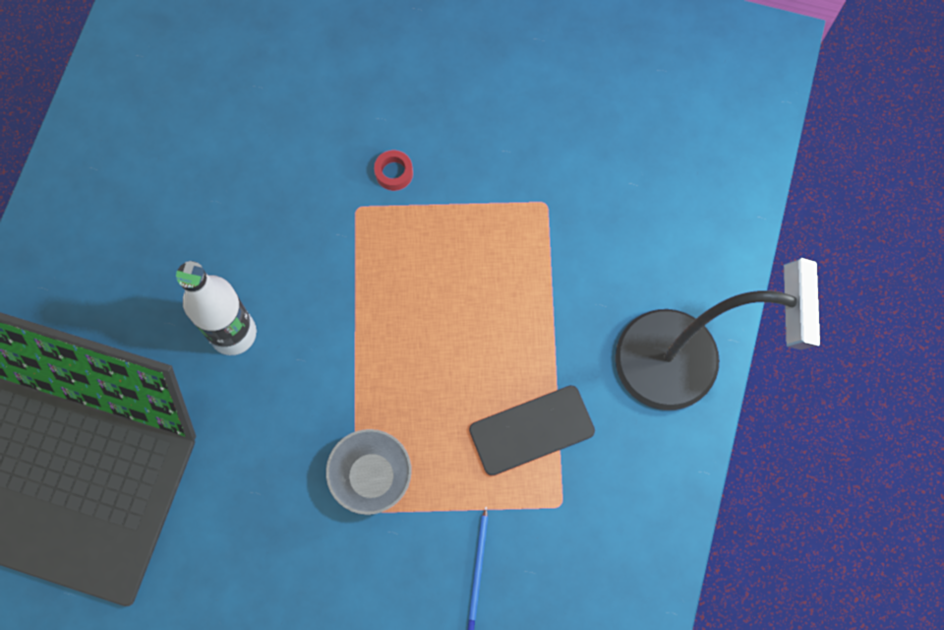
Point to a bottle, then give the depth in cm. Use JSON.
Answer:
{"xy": [215, 309], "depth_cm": 129.9}

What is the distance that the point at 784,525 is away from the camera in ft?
6.972

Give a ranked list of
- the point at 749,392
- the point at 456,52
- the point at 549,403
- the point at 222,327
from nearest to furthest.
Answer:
the point at 222,327, the point at 549,403, the point at 456,52, the point at 749,392

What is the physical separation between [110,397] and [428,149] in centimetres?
51.9

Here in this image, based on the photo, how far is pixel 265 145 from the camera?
1531 millimetres

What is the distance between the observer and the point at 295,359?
4.746ft

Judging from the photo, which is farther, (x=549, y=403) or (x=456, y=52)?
(x=456, y=52)

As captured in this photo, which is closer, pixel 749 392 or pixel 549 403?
pixel 549 403

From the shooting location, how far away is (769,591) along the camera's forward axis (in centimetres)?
209.1

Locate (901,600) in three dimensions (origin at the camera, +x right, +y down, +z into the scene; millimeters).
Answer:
(784, 522, 2087)

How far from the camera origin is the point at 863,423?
218.0cm

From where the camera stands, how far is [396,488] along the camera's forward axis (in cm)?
138.6

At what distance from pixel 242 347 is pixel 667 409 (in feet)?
1.758

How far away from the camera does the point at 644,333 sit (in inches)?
56.65

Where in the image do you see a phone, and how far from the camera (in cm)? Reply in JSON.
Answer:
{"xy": [531, 430], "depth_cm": 141.2}

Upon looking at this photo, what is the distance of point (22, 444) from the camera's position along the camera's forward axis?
4.602 feet

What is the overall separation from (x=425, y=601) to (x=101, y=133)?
754 mm

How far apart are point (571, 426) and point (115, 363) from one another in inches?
21.48

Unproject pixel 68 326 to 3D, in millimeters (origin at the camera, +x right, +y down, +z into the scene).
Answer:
(-515, 14, 1458)
